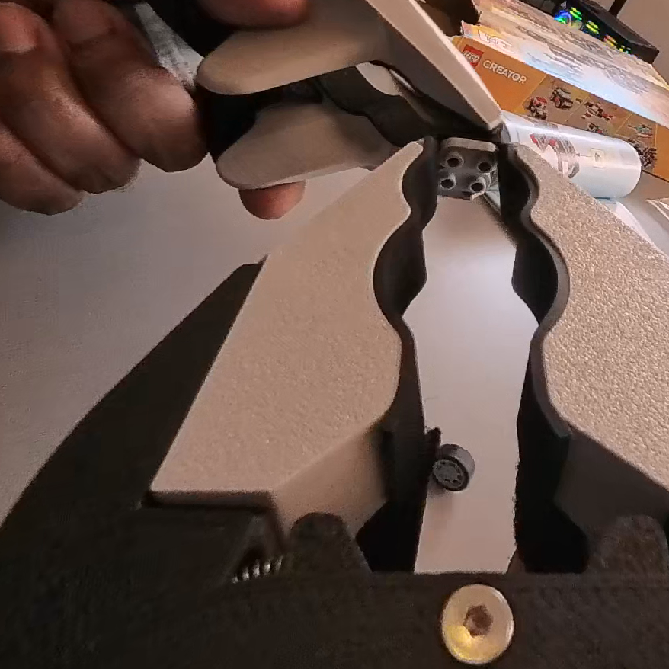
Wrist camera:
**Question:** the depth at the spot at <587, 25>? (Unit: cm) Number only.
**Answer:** 229.0

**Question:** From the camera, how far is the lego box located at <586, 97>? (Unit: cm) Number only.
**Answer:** 42.9

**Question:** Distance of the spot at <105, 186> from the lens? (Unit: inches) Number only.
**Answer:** 7.9

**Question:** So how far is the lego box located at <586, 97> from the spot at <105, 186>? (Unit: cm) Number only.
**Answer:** 37.5

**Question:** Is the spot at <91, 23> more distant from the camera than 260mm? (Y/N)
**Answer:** N

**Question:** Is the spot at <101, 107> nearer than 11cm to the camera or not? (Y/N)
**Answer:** N

